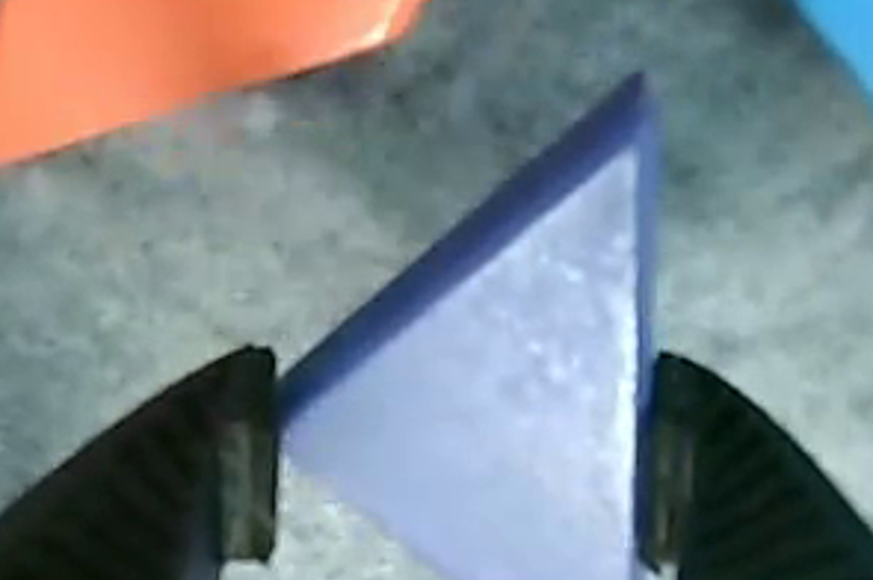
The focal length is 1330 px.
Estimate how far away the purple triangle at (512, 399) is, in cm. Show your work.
Real size: about 3.2 cm
Edge pixels: (281, 412), (654, 392)
Size in pixels = sqrt((654 - 281)^2 + (412 - 392)^2) = 374 px
Depth = focal length * real size / size in pixels = 1330 * 3.2 / 374 = 11.4 cm
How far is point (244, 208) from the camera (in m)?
0.138
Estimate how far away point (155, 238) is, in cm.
14.1
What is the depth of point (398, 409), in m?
0.114
